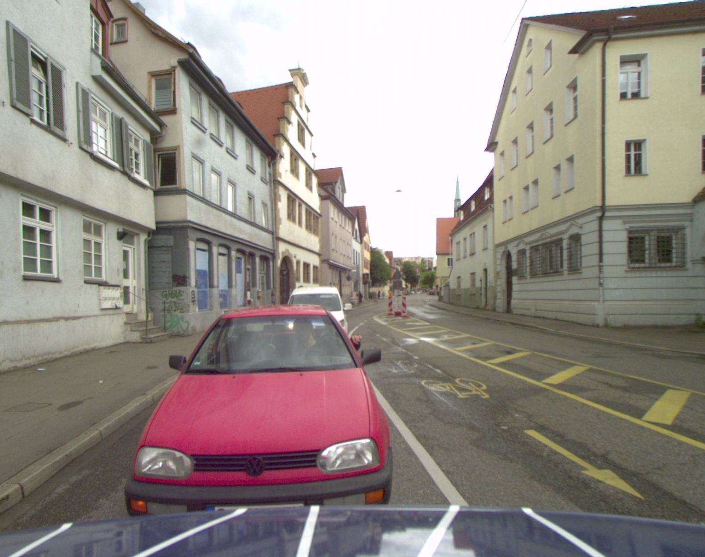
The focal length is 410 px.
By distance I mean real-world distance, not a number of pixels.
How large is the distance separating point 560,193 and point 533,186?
262 cm

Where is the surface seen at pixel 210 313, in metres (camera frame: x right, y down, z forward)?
(-5.53, 1.35, 15.31)

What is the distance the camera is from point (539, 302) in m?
21.7

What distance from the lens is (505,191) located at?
26.4m

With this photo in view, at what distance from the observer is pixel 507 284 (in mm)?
27254

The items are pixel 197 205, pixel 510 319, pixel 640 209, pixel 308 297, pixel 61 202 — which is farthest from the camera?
pixel 510 319

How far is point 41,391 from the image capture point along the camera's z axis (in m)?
6.26

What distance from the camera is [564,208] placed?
1905 centimetres

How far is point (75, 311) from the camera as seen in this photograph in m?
9.15

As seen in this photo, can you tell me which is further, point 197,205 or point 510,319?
point 510,319

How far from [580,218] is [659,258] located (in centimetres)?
325

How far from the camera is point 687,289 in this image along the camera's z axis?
16.4m

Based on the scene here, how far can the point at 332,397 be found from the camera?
305 centimetres

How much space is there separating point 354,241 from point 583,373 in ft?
144

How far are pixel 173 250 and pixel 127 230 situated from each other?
2.00 meters

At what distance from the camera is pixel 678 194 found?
16391mm

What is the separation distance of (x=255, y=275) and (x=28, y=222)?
1285 cm

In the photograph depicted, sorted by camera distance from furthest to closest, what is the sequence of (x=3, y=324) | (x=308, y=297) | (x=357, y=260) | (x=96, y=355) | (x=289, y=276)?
(x=357, y=260) → (x=289, y=276) → (x=308, y=297) → (x=96, y=355) → (x=3, y=324)

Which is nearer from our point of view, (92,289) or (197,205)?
(92,289)

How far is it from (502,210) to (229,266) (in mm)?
17800

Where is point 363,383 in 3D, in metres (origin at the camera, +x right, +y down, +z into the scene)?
(0.07, 0.90, 3.47)

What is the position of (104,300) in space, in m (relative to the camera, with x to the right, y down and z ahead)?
(-6.60, 0.59, 10.30)

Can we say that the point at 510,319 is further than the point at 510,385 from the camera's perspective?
Yes
